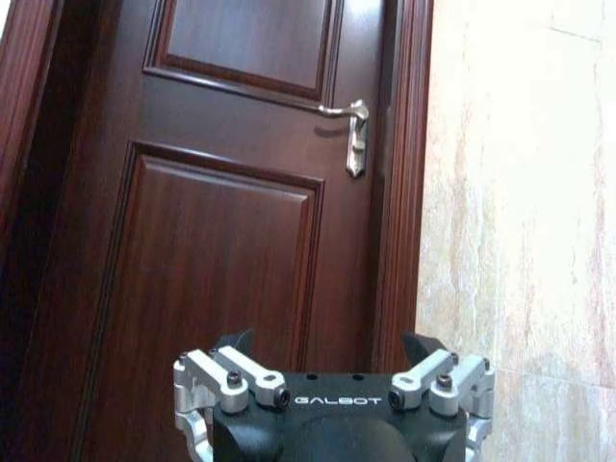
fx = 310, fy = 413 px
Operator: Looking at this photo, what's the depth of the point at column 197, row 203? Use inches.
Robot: 26.9
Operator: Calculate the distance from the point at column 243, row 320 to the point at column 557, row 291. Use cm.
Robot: 64.8
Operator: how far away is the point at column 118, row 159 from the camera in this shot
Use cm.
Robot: 67.3
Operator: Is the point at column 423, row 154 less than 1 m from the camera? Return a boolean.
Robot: True
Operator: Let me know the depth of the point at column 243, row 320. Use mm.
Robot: 664
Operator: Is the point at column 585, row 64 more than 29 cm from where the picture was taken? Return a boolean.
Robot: True
